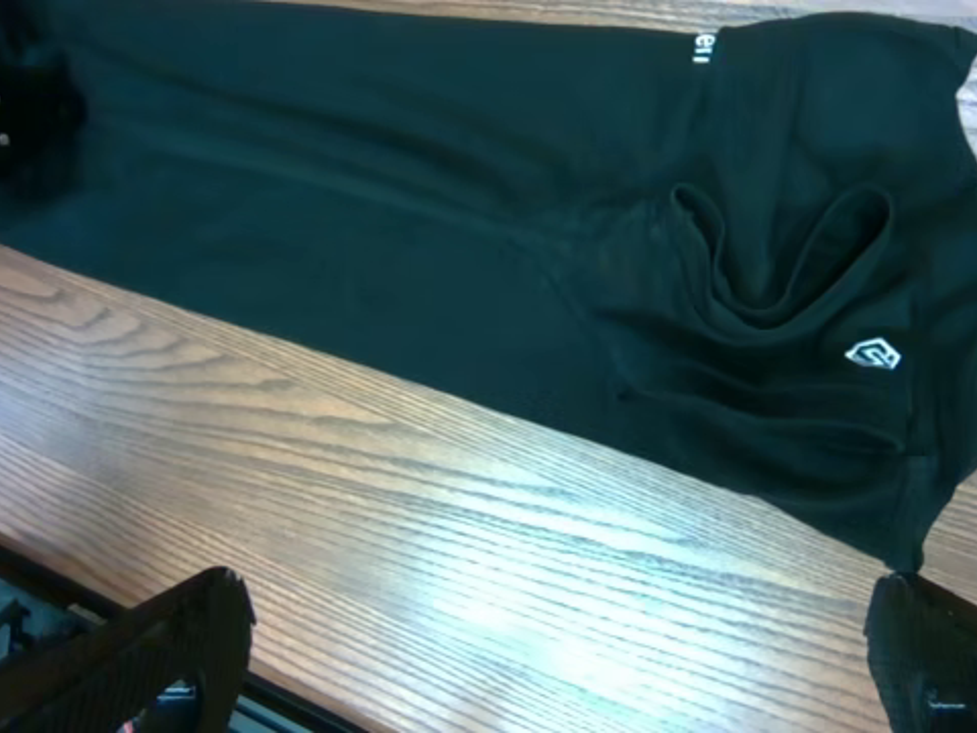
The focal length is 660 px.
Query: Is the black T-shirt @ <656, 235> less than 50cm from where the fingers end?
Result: Yes
